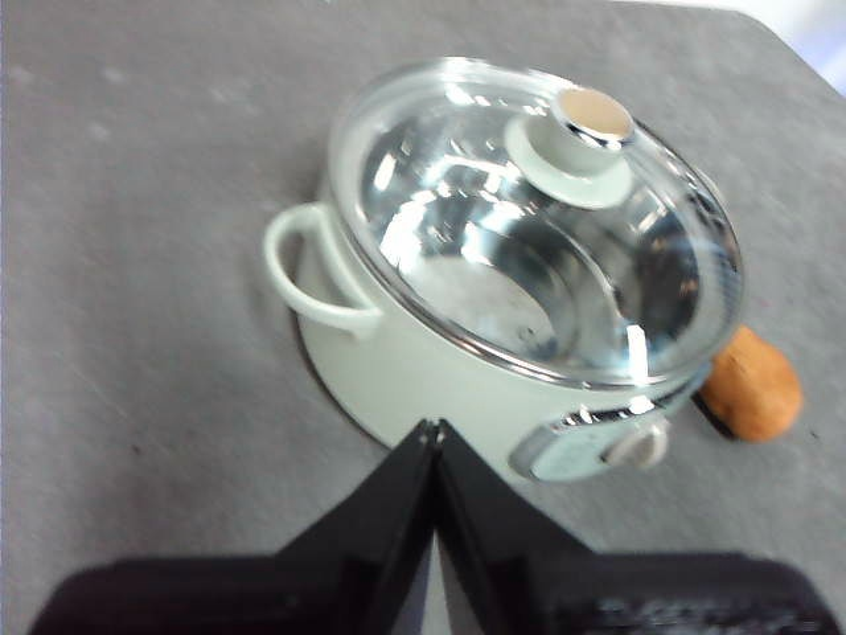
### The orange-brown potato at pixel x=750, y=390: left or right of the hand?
right

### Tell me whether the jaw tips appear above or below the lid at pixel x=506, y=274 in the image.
below

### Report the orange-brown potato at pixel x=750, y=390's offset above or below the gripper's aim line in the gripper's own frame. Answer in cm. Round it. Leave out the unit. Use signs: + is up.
-12

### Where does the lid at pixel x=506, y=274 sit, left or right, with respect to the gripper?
right

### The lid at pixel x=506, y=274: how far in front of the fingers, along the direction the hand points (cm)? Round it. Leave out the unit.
32

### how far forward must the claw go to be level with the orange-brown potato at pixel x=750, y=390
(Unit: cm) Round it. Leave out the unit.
26

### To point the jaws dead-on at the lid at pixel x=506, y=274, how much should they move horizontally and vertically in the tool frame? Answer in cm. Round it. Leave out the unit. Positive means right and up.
6, -6

